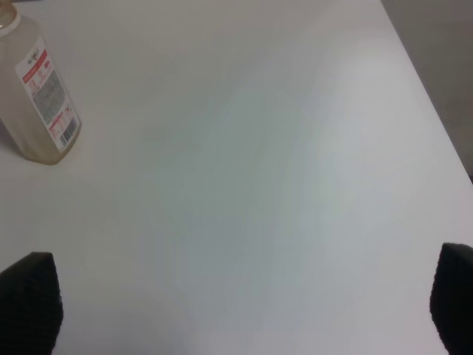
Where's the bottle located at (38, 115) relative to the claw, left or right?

left

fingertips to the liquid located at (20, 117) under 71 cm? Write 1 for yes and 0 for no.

1

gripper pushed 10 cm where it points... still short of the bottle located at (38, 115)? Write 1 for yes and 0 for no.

1

